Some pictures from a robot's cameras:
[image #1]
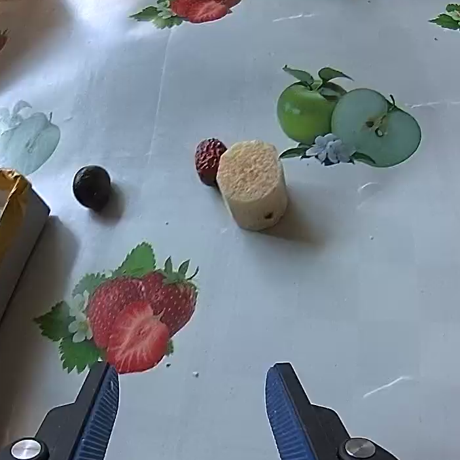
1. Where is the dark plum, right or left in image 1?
Left
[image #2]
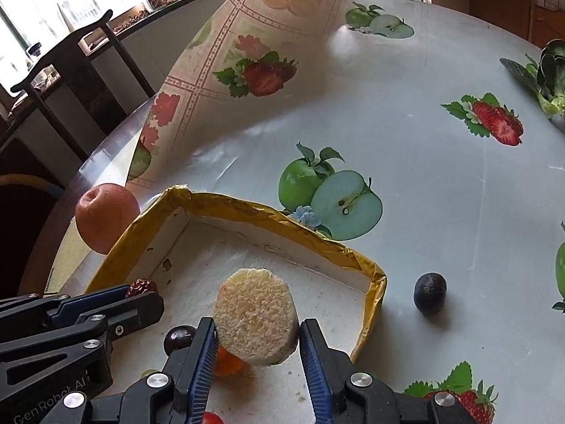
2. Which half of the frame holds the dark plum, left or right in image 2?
Right
